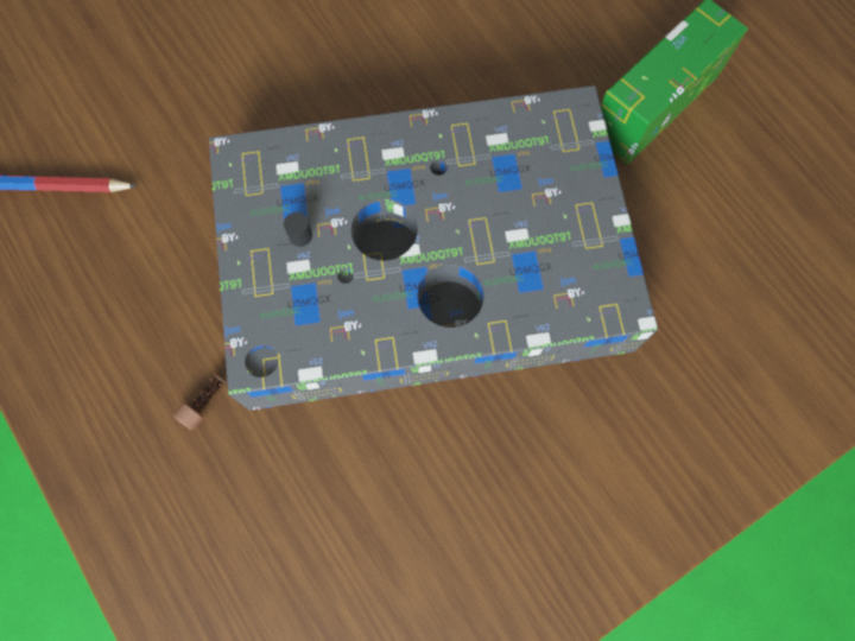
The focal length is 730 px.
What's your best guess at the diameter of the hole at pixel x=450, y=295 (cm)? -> 3.1 centimetres
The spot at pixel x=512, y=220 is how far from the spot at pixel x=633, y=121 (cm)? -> 8.5 centimetres
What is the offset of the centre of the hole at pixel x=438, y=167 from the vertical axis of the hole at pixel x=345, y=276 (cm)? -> 7.1 centimetres
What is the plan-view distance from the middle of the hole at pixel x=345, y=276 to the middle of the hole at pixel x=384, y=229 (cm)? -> 2.9 centimetres
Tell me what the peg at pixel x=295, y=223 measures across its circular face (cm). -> 1.1 centimetres
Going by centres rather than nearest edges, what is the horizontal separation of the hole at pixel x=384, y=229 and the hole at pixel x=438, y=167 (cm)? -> 4.2 centimetres
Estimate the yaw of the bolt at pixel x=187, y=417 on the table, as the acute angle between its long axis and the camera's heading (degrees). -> 36 degrees
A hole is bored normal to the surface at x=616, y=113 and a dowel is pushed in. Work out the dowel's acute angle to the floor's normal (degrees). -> 90 degrees
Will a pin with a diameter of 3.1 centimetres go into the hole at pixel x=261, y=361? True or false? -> false
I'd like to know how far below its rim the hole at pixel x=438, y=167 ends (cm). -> 1.1 centimetres
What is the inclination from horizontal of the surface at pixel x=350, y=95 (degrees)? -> 0 degrees
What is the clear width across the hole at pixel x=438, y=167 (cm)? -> 0.9 centimetres
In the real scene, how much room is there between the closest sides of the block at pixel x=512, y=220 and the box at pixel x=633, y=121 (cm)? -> 0.5 centimetres
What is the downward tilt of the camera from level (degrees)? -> 73 degrees
